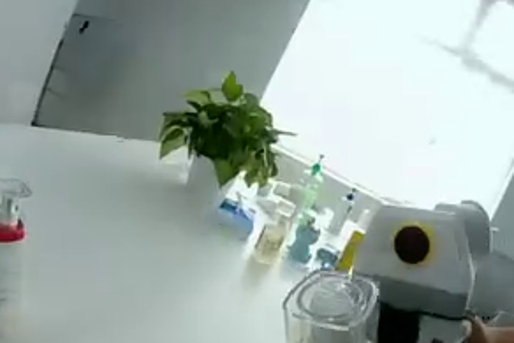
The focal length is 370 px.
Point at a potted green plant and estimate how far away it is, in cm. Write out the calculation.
Pixel: (226, 131)
Opposite edges: (192, 167), (262, 108)
Size in pixels = sqrt((262 - 192)^2 + (167 - 108)^2) = 92 px
Real size: about 27.0 cm
Depth = focal length * real size / size in pixels = 370 * 27.0 / 92 = 108.6 cm
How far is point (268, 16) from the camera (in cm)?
241.9
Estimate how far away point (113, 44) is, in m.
2.763
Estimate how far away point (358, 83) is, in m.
2.319
